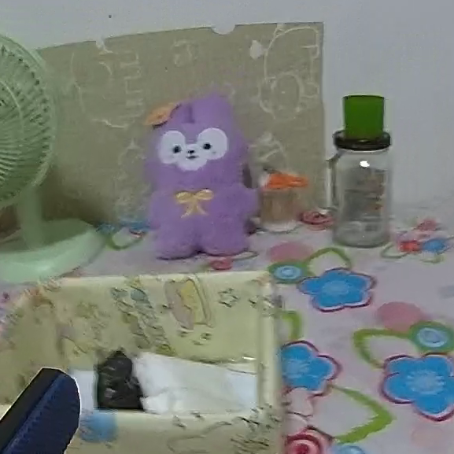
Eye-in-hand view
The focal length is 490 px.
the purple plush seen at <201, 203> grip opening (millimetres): 120
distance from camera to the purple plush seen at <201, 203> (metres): 0.588
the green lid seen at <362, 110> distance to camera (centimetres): 55.4
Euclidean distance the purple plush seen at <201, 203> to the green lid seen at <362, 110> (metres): 0.224
